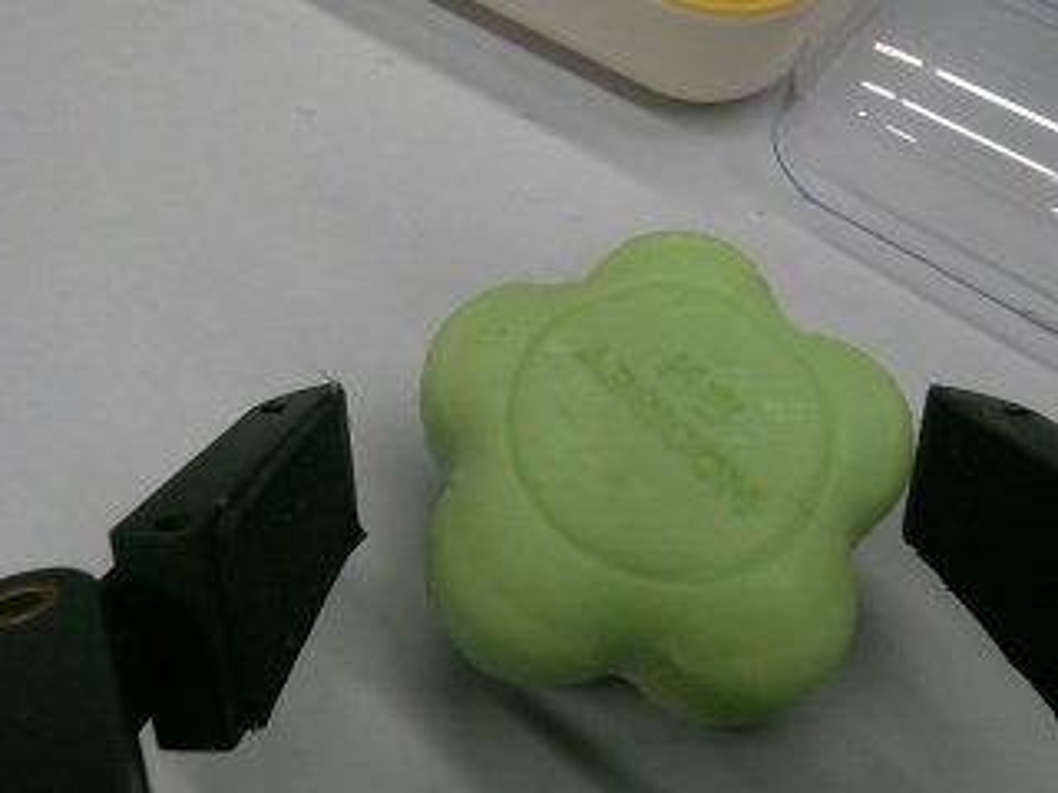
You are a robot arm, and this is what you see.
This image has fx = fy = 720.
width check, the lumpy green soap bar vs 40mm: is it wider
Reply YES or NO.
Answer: YES
